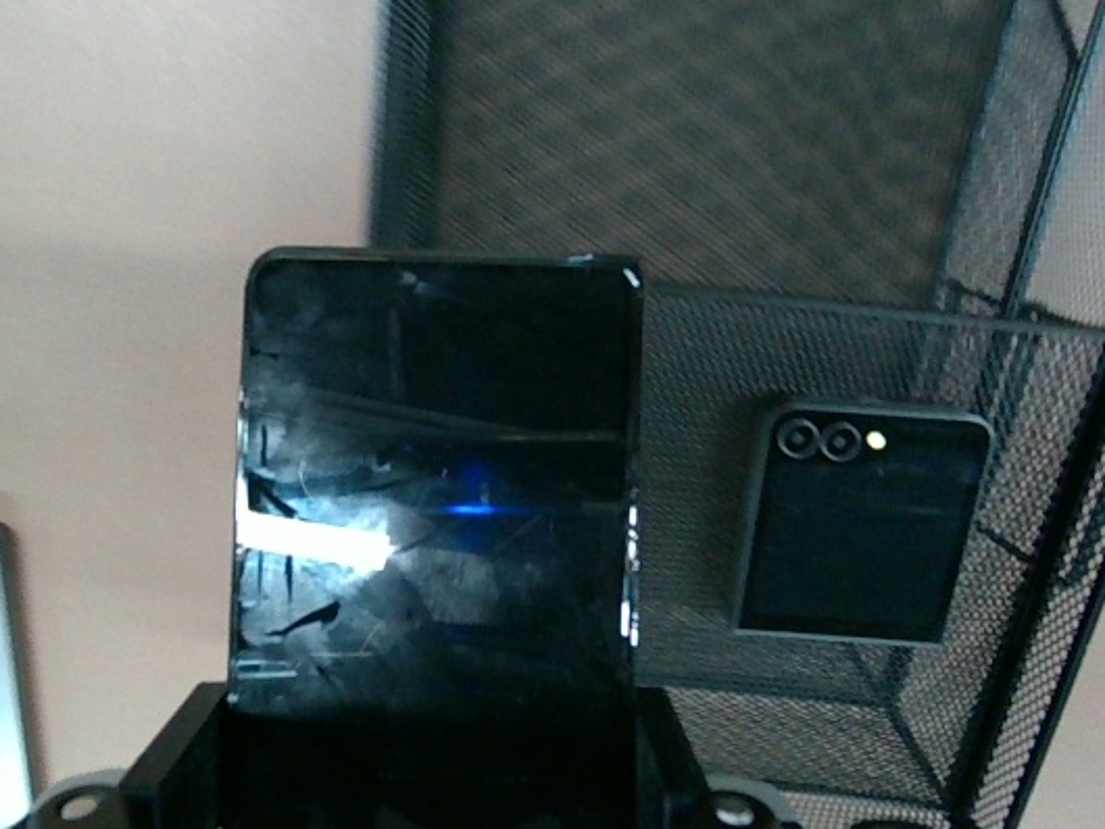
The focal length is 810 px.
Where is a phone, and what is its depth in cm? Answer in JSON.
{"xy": [864, 488], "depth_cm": 25.7}
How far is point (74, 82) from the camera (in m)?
0.363
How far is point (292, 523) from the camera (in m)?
0.142
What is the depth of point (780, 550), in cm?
26.4
